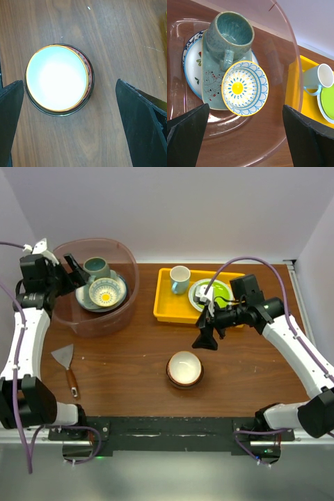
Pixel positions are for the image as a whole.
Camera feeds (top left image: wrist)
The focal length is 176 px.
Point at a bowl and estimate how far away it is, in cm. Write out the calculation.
Position in the image: (56, 78)
Endpoints: (59, 44), (59, 116)
Apparent size = 116 - 44 = 72 px
Physical size ≈ 12.2 cm
Distance from the camera = focal length × physical size / apparent size = 176 × 12.2 / 72 = 29.8 cm
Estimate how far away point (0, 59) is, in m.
0.410
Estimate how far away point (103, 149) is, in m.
0.346
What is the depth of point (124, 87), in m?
0.125
